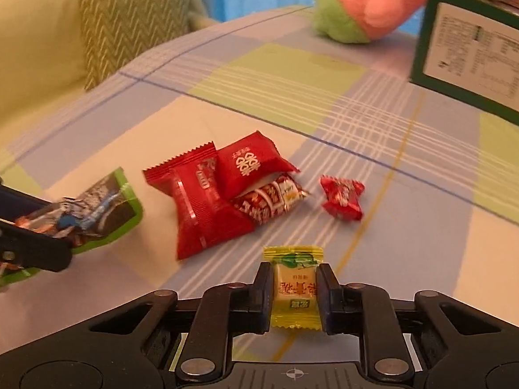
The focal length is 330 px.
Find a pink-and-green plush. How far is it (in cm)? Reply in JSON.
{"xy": [362, 6], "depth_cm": 38.3}
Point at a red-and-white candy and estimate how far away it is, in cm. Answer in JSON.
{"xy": [271, 200], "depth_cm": 20.4}
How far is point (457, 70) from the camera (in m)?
0.33
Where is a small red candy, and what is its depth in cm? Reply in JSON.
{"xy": [342, 198], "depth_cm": 20.3}
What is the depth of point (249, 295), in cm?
9.8
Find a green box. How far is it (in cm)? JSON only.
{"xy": [499, 77], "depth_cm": 30.7}
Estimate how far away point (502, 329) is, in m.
0.06
